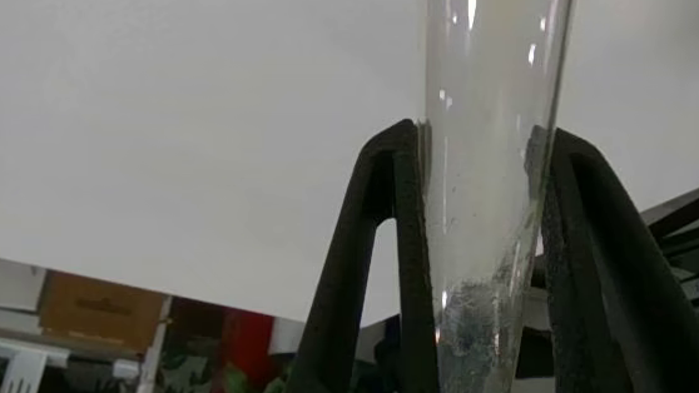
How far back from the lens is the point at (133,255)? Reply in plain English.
Close to 50.0cm.

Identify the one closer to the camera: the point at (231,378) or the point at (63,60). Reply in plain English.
The point at (63,60) is in front.

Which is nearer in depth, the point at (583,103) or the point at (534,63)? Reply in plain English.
Pretty sure it's the point at (534,63).

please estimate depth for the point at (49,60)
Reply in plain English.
28.4cm, roughly.

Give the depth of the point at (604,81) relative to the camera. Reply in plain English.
Around 24.2cm.

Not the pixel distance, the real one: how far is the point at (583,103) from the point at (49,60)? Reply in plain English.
Roughly 18.1cm in a straight line.

